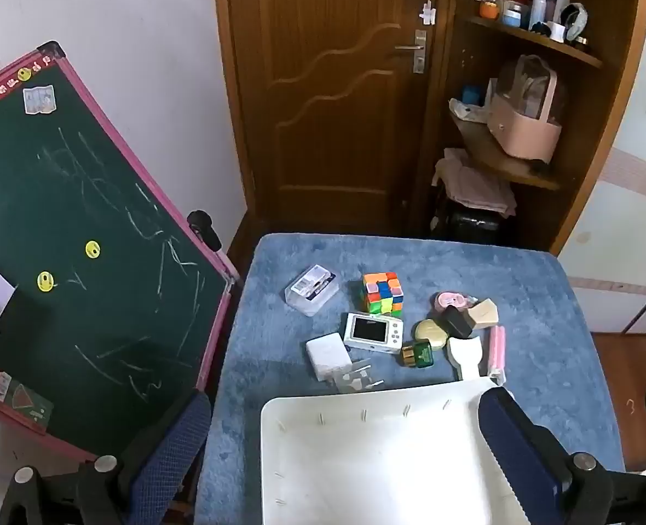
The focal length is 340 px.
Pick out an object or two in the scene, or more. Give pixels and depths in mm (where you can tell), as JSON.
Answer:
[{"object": "clear plastic case", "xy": [311, 289]}, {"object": "pink clip", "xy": [497, 354], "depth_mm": 465}, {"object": "blue table", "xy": [559, 313], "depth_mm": 529}, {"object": "wooden door", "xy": [329, 68], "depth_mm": 1216}, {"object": "white charger", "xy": [329, 356], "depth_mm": 472}, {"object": "green chalkboard", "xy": [66, 259], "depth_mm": 399}]

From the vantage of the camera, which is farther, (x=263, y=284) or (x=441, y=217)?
(x=441, y=217)

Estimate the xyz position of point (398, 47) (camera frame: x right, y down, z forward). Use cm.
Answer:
(27.9, -84.9, 110.2)

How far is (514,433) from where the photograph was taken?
0.07 m

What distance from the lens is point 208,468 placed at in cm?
37.9

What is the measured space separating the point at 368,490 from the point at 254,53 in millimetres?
1473

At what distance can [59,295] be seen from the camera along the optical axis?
1.239ft

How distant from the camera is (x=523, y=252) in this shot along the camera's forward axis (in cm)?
64.7

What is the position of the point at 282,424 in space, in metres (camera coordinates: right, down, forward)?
(-0.055, 0.208, 0.398)

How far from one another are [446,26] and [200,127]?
39.63 inches

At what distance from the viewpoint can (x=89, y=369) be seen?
15.63 inches

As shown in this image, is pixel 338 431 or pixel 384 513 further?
pixel 338 431

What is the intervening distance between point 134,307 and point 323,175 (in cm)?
122.9

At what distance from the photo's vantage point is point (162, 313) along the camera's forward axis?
57.3 cm

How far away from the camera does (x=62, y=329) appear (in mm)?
371

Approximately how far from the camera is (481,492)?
1.094ft

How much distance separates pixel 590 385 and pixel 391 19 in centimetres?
131.6

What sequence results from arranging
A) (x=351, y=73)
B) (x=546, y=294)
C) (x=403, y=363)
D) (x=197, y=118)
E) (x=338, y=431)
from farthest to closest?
(x=351, y=73) > (x=197, y=118) > (x=546, y=294) > (x=403, y=363) > (x=338, y=431)
